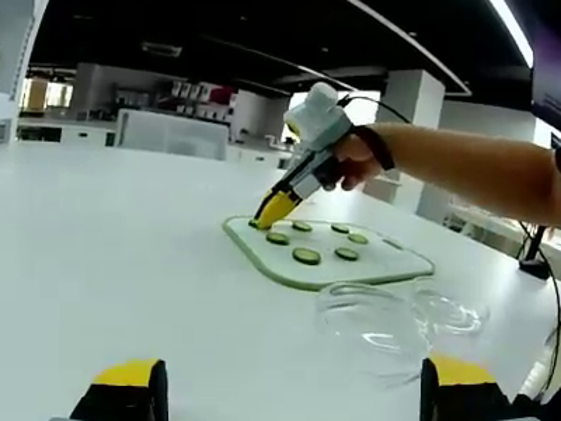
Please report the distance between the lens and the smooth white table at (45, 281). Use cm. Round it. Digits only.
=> 17
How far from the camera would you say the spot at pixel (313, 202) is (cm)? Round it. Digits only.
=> 72
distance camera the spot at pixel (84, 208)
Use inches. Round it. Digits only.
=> 13
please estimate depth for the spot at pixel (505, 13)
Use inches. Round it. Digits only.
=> 62
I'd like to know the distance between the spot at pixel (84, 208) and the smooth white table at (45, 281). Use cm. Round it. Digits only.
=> 19
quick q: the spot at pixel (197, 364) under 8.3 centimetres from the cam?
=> no
